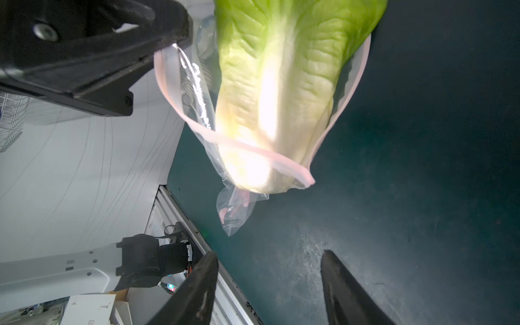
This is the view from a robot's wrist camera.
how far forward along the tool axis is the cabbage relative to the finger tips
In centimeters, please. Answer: 5.6
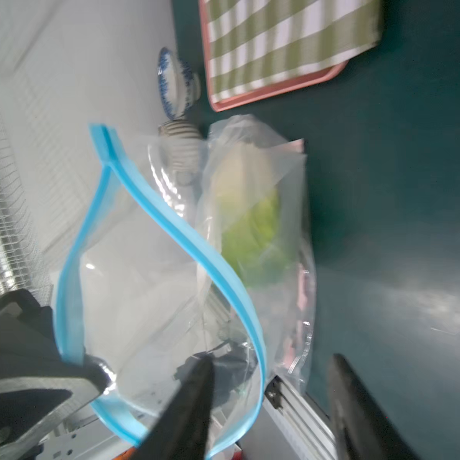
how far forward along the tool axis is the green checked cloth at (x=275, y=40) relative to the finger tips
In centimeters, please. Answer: 28.9
